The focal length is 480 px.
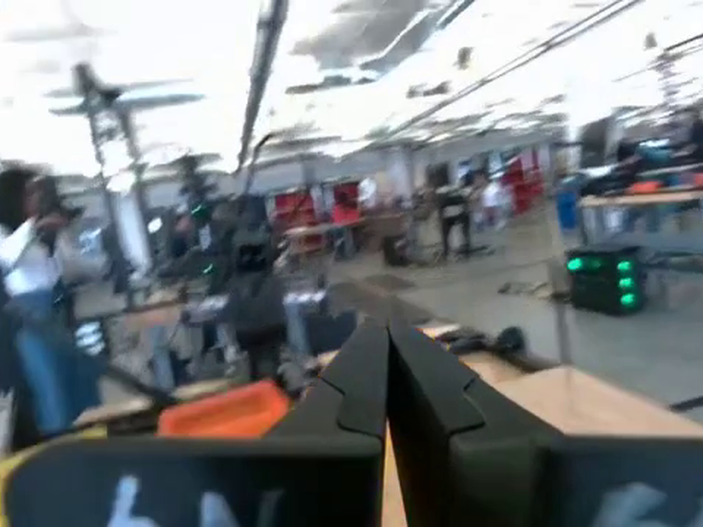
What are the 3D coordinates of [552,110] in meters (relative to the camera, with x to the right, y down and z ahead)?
(2.110, -1.608, 4.978)

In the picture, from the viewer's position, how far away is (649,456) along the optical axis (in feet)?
0.112

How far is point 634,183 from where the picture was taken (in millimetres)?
3456

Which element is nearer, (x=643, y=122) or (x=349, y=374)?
(x=349, y=374)

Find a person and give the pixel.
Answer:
[35,277]

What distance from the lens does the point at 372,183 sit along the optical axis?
17.240 ft

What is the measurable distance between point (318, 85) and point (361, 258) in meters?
1.914

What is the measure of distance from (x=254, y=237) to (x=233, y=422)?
246mm

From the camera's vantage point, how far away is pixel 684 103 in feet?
13.868

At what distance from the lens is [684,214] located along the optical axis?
335.0cm

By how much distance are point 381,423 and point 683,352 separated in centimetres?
335.1

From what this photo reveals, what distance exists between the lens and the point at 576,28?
14.867ft

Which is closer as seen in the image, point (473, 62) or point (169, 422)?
point (169, 422)

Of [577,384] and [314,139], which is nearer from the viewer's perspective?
[577,384]

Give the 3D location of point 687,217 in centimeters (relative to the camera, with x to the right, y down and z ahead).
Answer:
(234.9, -32.3, 332.3)

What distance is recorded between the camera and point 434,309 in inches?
165.11

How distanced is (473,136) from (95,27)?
3.777 meters

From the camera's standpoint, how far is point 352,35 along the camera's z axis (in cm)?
441.3
